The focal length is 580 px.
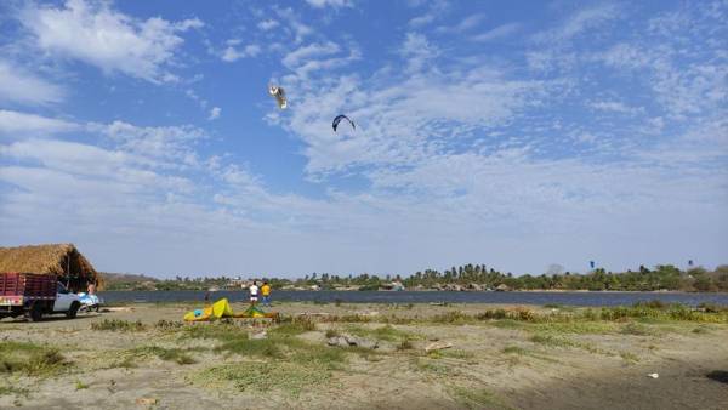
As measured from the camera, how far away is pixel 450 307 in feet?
168

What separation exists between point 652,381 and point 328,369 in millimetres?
9388

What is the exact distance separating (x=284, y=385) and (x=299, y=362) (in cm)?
262

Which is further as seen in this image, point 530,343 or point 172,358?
point 530,343

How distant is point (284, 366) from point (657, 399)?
9446 mm

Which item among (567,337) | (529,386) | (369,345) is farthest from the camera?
(567,337)

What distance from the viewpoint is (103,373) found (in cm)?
1415

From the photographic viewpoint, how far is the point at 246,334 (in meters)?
20.7

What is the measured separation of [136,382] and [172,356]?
303 cm

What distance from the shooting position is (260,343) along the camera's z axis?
1773 centimetres

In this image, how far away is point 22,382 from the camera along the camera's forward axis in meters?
12.9

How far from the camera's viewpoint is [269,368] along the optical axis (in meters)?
14.5

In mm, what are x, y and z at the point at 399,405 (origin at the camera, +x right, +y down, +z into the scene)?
(751, 4211, 12156)

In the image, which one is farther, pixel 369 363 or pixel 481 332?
pixel 481 332

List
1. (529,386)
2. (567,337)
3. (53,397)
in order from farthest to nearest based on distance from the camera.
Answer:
(567,337) → (529,386) → (53,397)

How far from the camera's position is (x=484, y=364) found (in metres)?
16.5

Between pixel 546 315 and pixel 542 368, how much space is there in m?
18.2

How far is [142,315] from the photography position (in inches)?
1378

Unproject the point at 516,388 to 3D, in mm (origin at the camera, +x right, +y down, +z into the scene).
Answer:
(3792, 4578, 14438)

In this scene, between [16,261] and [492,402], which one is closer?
[492,402]

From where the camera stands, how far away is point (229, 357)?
1691 cm

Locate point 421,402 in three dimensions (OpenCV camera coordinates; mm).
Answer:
(1244, 4257, 12516)

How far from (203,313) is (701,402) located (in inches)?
874
